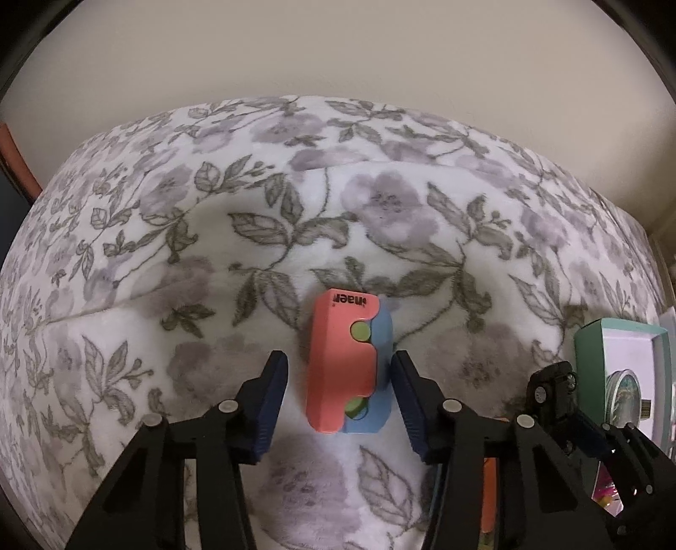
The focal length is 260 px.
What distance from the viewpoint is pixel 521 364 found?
134mm

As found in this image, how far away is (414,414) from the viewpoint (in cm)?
8.2

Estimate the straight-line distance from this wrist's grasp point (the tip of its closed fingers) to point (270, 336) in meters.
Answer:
0.040

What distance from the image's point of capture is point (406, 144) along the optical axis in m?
0.219

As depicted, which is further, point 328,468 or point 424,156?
point 424,156

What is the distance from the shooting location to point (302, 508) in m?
0.101

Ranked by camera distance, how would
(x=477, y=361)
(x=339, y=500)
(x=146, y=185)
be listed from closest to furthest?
(x=339, y=500)
(x=477, y=361)
(x=146, y=185)

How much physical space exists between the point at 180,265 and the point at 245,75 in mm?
298

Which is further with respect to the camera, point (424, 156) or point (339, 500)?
point (424, 156)

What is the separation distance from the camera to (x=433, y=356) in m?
0.138

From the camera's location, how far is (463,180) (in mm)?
196

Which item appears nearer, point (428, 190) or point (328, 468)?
point (328, 468)

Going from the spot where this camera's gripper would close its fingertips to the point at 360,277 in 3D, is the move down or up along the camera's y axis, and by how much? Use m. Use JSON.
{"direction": "up", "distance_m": 0.043}

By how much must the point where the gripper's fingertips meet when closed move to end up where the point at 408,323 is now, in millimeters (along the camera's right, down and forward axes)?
(41, -16, 15)

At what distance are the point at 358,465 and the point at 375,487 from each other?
0.65 inches

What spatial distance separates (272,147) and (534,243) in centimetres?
25.2

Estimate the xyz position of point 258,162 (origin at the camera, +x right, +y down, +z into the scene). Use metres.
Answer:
(-0.070, -0.115, 0.204)

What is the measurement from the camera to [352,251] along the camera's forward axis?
0.539 feet

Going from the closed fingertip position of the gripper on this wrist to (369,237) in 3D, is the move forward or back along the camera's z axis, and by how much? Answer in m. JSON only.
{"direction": "forward", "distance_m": 0.038}

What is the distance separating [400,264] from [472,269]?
52mm

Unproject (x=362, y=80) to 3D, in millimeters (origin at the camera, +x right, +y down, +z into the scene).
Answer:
(32, -263, 245)

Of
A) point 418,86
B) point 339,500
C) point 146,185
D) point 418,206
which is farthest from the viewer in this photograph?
point 418,86

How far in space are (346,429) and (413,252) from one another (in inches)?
4.54

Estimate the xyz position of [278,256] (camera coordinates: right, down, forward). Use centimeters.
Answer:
(-3.7, -2.2, 16.2)

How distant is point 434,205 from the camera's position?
0.598 ft

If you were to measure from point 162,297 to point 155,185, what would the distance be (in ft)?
0.462

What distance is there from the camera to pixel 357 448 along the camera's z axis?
0.117 metres
